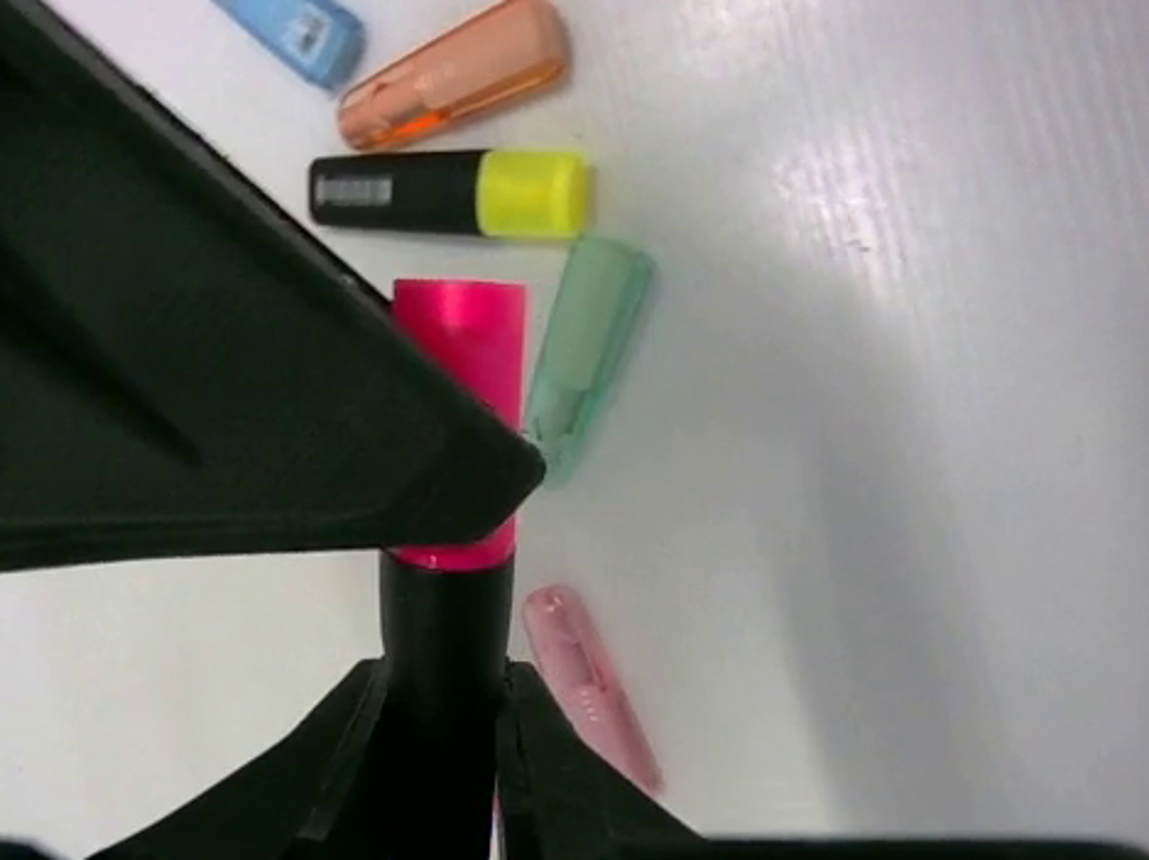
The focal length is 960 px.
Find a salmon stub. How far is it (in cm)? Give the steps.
Location: (456, 69)
Edges: (344, 142), (565, 24)
Size in pixels = √((565 - 344)² + (142 - 24)²) = 251 px
Physical size ≈ 8.7 cm
Distance = focal length · physical size / size in pixels = 960 · 8.7 / 251 = 33.3 cm
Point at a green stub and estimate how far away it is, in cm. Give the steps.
Location: (586, 344)
Edges: (548, 464), (619, 240)
Size in pixels = √((619 - 548)² + (464 - 240)²) = 235 px
Physical size ≈ 7.6 cm
Distance = focal length · physical size / size in pixels = 960 · 7.6 / 235 = 31.0 cm
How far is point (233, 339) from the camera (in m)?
0.09
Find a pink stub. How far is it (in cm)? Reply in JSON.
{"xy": [591, 687], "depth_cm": 33.9}
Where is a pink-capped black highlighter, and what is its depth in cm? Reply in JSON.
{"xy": [478, 334], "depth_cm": 10.8}
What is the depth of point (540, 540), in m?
0.35
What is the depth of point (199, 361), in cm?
9.3
